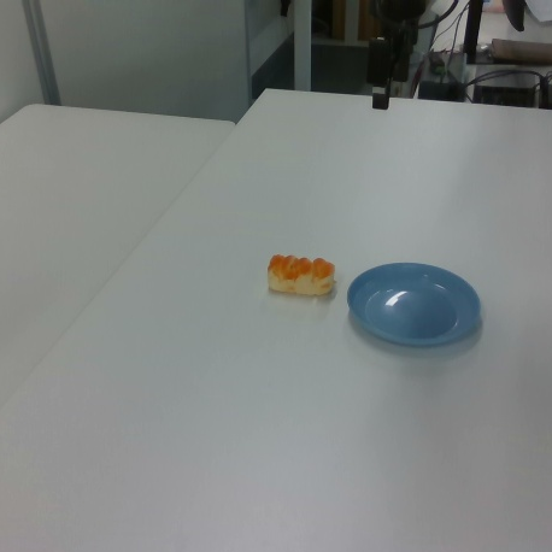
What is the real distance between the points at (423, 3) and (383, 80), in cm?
10.6
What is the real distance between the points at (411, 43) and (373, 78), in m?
0.10
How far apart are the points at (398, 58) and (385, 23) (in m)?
0.05
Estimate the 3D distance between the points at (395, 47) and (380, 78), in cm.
4.9
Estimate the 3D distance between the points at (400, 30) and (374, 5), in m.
0.05
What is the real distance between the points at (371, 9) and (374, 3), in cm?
1.0
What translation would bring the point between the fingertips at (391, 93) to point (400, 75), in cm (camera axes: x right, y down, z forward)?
1.9, -3.2, 2.3
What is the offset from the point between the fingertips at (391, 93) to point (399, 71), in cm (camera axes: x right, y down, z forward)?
1.7, -3.7, 2.0
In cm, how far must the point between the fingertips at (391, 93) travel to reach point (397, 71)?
4.5
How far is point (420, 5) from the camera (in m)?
0.93
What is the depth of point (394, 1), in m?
0.92
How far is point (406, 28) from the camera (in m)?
0.98
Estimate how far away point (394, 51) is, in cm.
96.9
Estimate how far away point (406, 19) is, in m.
0.94
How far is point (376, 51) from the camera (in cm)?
93.8
